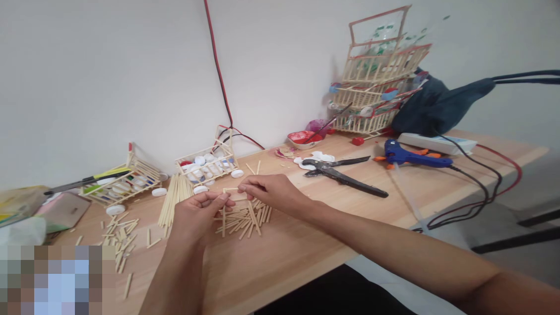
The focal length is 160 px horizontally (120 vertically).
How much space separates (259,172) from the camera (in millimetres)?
414

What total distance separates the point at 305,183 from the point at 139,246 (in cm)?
37.2

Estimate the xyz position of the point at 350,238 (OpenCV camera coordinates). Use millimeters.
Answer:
(96, 150, 230)

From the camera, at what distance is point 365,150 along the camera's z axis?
502 millimetres

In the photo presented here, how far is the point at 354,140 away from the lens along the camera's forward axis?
51.0 centimetres

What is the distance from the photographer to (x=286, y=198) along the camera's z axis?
0.771 ft

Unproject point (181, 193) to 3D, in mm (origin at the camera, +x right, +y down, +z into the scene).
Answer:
(-242, 117, 344)

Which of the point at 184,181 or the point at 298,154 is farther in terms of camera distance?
the point at 298,154

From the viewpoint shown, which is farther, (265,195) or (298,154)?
(298,154)

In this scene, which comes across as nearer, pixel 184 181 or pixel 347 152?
pixel 184 181

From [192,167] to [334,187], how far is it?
33.6 cm

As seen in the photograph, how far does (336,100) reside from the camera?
19.89 inches

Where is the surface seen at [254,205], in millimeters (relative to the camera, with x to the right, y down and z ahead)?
(-53, 132, 314)

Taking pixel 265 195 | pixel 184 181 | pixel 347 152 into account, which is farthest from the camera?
pixel 347 152

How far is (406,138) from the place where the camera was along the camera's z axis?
0.498 metres

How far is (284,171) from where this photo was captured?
0.418m

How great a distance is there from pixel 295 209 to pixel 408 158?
1.061 feet

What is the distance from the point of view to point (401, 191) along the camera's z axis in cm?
35.8

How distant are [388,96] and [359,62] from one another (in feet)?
0.438

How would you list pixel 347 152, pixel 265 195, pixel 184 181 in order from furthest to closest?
1. pixel 347 152
2. pixel 184 181
3. pixel 265 195

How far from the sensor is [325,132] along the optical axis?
56.1 cm

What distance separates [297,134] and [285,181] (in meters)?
0.318

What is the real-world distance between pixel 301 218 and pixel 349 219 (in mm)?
65
